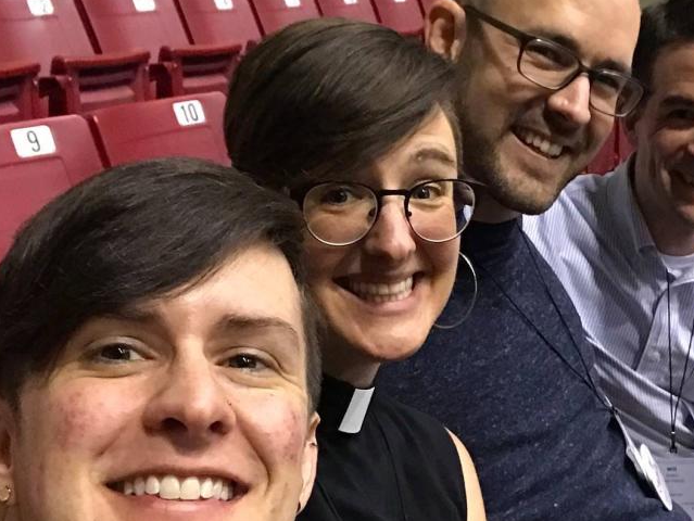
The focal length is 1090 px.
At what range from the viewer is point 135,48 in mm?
3254

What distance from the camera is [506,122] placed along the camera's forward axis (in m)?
1.17

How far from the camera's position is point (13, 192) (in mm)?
1471

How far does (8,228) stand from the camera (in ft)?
4.70

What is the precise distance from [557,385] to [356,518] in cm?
36

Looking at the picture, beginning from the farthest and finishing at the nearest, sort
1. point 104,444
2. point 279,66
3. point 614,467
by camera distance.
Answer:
point 614,467 > point 279,66 > point 104,444

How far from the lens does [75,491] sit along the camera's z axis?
57 centimetres

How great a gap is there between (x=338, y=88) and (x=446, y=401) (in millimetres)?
352

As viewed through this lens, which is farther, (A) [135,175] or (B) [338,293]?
(B) [338,293]

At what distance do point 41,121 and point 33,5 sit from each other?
159cm

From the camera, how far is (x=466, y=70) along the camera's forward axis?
120cm

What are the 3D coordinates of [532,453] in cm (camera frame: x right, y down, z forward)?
(18, 19, 104)

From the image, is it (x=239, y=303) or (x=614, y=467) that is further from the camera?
(x=614, y=467)

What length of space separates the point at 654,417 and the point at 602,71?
473 millimetres

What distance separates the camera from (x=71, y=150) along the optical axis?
5.29 ft

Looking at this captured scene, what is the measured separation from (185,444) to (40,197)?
101 cm

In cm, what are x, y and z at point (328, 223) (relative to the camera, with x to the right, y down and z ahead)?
(-1, -3, 85)

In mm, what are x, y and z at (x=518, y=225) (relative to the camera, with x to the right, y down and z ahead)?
(188, -39, 1187)

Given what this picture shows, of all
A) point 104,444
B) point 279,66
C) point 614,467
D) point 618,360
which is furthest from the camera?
point 618,360

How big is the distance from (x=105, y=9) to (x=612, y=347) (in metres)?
2.34

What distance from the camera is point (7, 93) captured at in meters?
2.53

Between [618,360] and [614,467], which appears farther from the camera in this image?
[618,360]

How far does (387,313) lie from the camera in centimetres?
86
